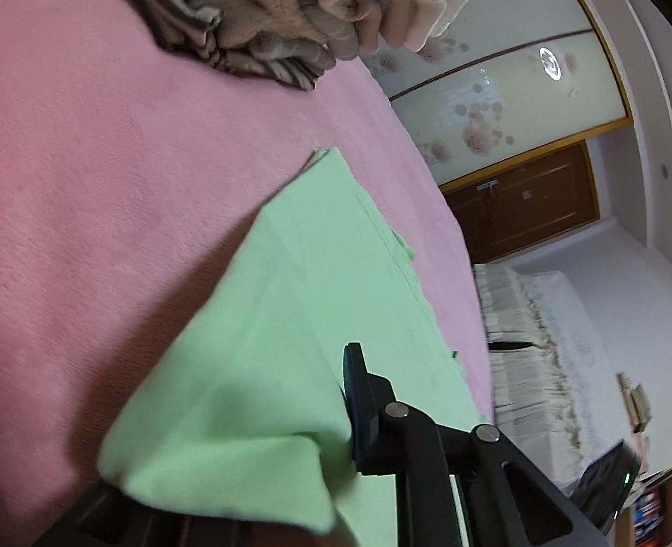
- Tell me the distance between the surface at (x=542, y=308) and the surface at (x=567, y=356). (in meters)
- 0.417 m.
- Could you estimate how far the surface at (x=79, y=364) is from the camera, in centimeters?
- 5.8 cm.
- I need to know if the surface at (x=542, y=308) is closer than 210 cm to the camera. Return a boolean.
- True
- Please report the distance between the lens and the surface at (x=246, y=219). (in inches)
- 5.6 in.
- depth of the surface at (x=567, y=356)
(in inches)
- 47.2 in.
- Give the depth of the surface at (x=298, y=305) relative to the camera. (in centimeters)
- 14.1 cm.
